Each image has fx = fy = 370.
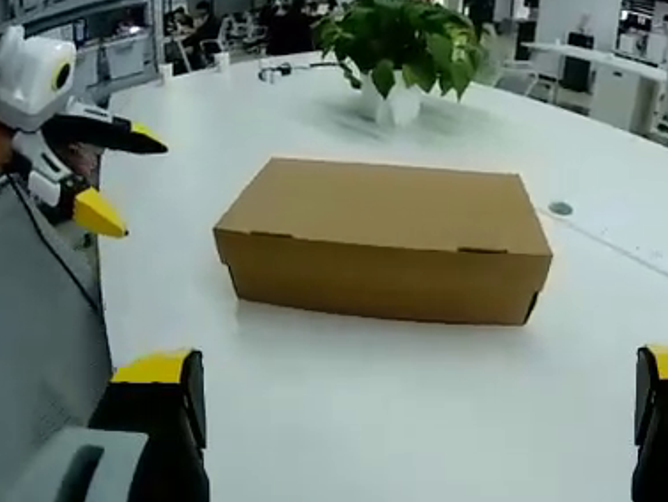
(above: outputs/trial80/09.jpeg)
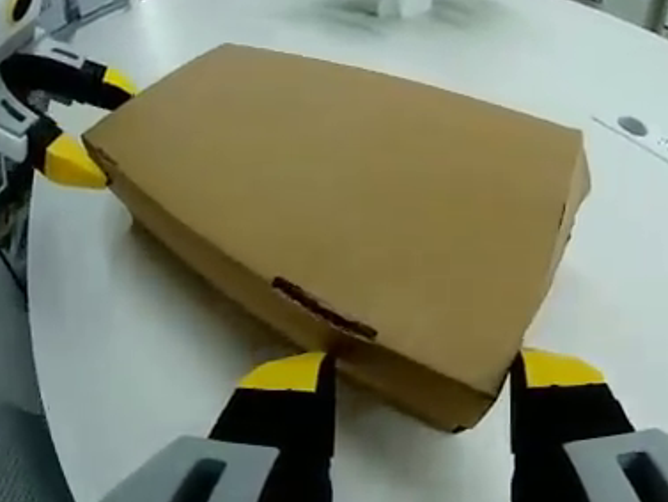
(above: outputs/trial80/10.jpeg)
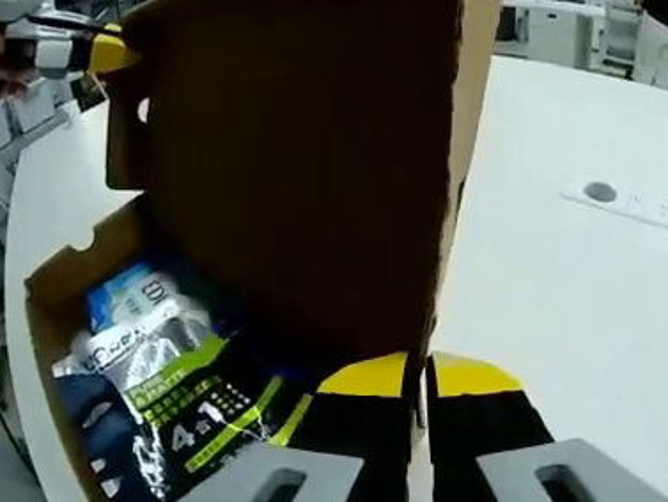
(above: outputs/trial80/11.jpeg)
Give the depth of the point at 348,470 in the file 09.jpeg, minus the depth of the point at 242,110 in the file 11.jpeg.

4.3 centimetres

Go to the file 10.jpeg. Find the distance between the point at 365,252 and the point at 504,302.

Approximately 5.0 centimetres

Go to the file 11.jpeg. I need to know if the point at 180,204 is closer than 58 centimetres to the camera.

Yes

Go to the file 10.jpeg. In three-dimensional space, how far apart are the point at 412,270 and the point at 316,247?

Approximately 3.6 centimetres

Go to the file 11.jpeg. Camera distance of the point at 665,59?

Approximately 144.4 centimetres

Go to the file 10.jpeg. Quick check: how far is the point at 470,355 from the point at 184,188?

Approximately 13.8 centimetres

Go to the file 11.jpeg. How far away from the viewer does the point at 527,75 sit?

Approximately 67.9 centimetres

